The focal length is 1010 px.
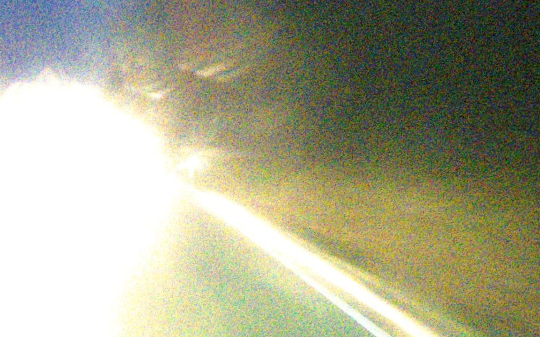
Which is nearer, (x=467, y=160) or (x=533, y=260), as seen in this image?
(x=533, y=260)

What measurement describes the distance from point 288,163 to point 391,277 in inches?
878

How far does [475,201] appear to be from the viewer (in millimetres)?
16188

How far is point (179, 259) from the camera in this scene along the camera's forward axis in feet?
44.7

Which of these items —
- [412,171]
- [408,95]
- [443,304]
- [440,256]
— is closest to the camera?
[443,304]

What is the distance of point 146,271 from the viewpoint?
12.6 m

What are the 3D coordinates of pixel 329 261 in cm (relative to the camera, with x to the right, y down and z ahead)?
(76, 114, 1325)

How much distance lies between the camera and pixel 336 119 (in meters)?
35.7

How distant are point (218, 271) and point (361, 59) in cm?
1898

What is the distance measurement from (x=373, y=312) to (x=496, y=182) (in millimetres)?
7473

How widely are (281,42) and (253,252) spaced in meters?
31.6

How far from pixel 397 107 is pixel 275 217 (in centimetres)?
950

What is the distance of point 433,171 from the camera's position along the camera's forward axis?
19.9 metres

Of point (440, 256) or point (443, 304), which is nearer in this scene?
point (443, 304)

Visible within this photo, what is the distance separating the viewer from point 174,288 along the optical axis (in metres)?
10.9

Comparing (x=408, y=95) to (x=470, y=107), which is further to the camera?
(x=408, y=95)

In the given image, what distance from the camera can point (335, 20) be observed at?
38.4 m

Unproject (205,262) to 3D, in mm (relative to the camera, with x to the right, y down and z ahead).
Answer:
(-849, 1182, 13353)

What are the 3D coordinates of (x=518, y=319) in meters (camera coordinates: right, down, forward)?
(2.26, 1.32, 9.58)

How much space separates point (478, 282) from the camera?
11.7 m

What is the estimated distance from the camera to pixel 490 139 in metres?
20.6

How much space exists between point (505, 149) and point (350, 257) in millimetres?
5914

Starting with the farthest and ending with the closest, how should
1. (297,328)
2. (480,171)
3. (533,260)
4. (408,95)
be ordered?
(408,95) → (480,171) → (533,260) → (297,328)
